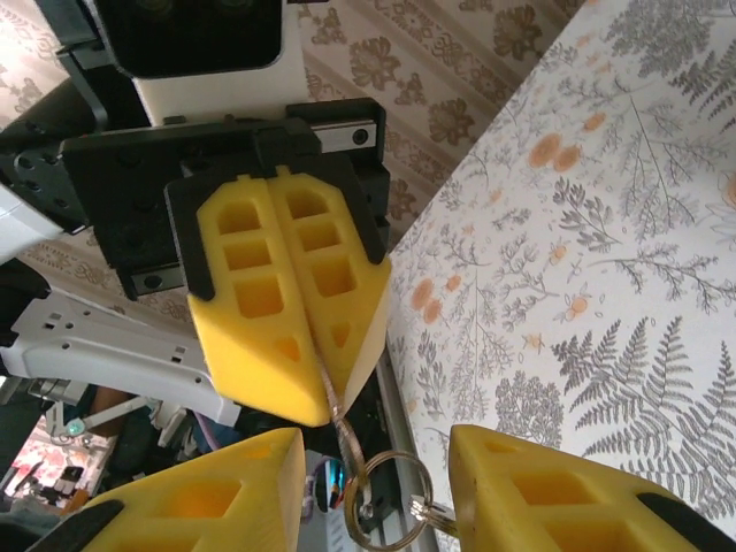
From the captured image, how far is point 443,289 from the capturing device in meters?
0.496

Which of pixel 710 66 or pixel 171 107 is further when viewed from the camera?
pixel 710 66

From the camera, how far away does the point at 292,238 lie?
4.47 inches

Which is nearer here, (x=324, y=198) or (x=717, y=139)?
(x=324, y=198)

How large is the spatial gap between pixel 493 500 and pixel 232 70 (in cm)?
12.7

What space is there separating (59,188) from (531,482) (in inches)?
9.40

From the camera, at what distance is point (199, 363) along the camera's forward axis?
395 millimetres

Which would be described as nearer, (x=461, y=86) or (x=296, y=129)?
(x=296, y=129)

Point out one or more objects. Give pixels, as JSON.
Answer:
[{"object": "key ring", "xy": [390, 506]}]

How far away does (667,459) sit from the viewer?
23.5 centimetres

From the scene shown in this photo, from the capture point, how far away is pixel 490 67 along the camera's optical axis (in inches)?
24.37

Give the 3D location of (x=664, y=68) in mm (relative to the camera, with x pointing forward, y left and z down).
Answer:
(365, -241, -171)

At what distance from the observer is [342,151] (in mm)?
164

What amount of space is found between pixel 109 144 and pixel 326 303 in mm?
75

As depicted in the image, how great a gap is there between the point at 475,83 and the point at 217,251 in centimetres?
61.1

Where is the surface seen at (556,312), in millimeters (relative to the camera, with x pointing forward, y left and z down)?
(345, -142, 28)

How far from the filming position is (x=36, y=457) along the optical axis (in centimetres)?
323.8

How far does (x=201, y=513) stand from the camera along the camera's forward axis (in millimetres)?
72
